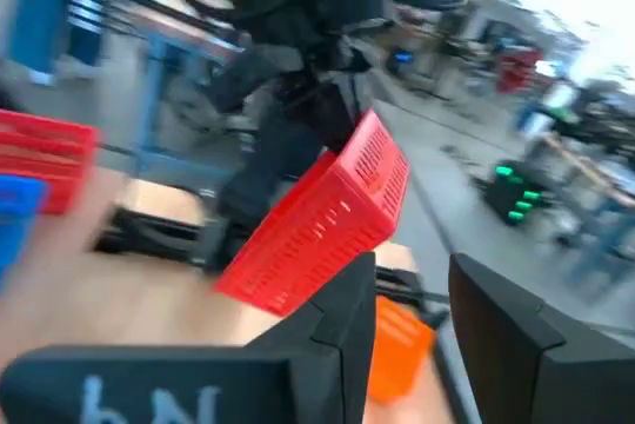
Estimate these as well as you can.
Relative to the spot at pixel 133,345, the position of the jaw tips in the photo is higher.
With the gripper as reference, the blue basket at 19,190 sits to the left.
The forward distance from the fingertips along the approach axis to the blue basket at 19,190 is 22.5 cm.
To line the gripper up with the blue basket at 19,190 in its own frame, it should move 32.9 cm to the left and 4.6 cm down.
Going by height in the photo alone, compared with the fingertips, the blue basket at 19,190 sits higher.
